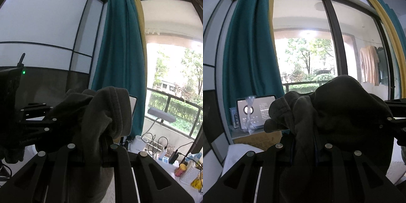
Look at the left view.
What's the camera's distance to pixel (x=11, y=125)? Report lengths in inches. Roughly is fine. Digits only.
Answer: 3
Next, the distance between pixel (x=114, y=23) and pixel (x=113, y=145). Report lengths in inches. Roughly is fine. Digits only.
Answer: 31
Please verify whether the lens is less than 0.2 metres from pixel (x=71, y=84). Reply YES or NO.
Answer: NO
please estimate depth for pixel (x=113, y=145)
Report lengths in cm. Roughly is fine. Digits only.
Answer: 8
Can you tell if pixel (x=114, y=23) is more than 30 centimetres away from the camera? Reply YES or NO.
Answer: YES
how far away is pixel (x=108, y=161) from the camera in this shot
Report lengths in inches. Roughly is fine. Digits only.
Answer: 3
